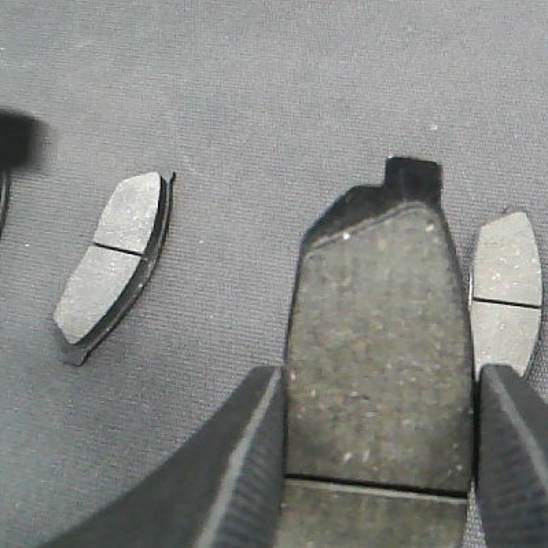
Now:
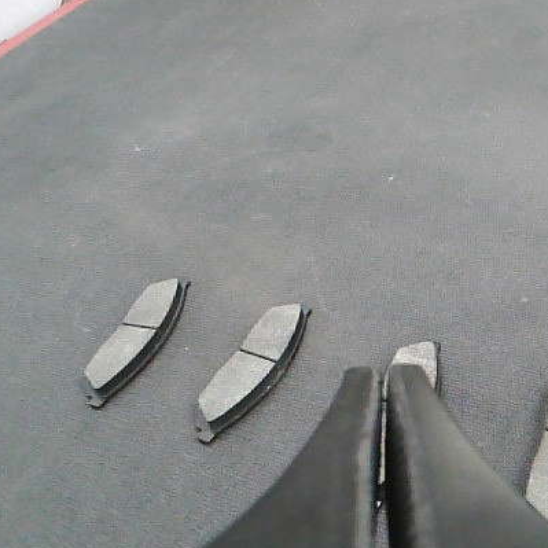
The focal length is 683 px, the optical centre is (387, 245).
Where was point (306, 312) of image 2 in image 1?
[169, 179]
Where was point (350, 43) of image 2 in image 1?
out of view
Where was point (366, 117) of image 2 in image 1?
out of view
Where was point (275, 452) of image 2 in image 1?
[163, 364]
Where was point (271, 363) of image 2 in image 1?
[135, 257]
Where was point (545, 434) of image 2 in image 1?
[473, 305]
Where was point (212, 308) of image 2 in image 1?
[48, 185]
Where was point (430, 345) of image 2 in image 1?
hidden
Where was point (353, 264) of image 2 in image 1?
[217, 101]
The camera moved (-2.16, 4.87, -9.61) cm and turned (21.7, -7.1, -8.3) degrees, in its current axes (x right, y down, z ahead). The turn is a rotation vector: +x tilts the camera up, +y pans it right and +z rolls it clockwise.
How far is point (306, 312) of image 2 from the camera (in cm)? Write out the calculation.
Same point in image 1: (169, 179)
Lens distortion: small
Corrected for the turn = (169, 179) rotated by (-21.7, 7.1, 8.3) degrees = (248, 415)
Disparity in y = 415 - 312 = 103 px
Pixels from centre = 415 - 245 = 170 px
Depth = (focal length * move down - pixels from centre * move ahead) / disparity = (683 * 4.87 - 170 * (-9.61)) / 103 = (3326.21 - (-1633.7)) / 103 = 4959.91 / 103 = 48.2 cm
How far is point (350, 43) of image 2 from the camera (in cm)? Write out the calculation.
Same point in image 1: out of view, so can't triangulate
Estimated depth ~ 80.0 cm
